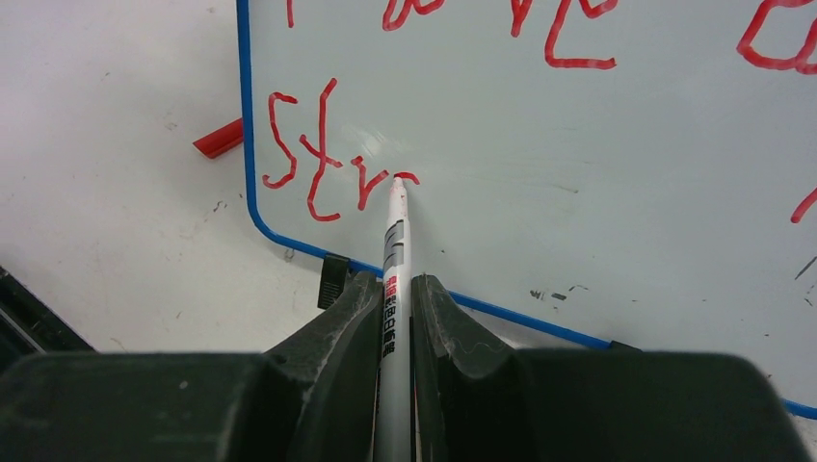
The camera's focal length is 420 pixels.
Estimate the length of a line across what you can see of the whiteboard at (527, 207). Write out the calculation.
Actual size: about 24.2 cm
Edges: (250, 207), (806, 207)
Size in the image = 806 - 250 = 556 px
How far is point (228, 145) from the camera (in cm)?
29.0
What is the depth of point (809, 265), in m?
0.15
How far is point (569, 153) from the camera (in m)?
0.16
